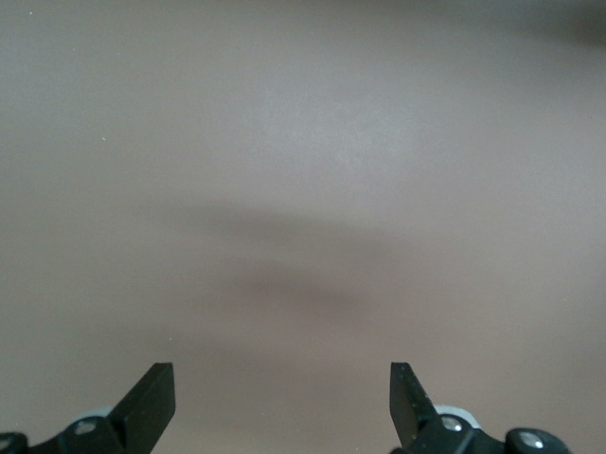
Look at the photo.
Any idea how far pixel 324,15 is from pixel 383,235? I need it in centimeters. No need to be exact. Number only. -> 28
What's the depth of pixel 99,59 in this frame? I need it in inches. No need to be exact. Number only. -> 18
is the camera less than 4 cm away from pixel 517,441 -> No.
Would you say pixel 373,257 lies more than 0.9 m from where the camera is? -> No.
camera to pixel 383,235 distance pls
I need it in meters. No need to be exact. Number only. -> 0.48
